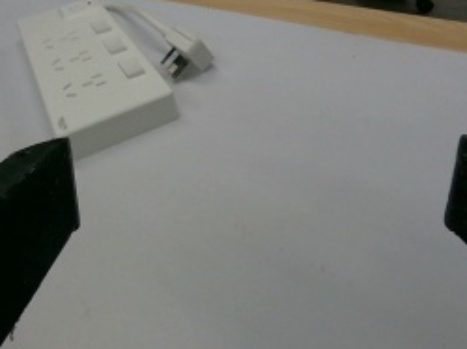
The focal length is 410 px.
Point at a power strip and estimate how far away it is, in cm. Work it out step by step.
Location: (105, 92)
Endpoints: (42, 91), (141, 52)
Span in pixels = sqrt((141 - 42)^2 + (91 - 52)^2) = 106 px
True span: about 8.2 cm
Distance = focal length * true span / span in pixels = 410 * 8.2 / 106 = 31.7 cm
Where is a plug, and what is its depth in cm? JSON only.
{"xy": [189, 58], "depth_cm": 33.2}
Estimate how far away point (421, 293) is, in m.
0.189
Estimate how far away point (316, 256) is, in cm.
20.9
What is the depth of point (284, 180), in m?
0.250
